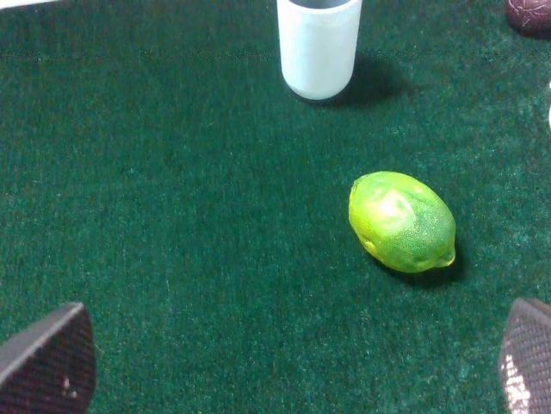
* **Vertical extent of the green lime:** 6.1 cm
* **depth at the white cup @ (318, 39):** 42.8 cm
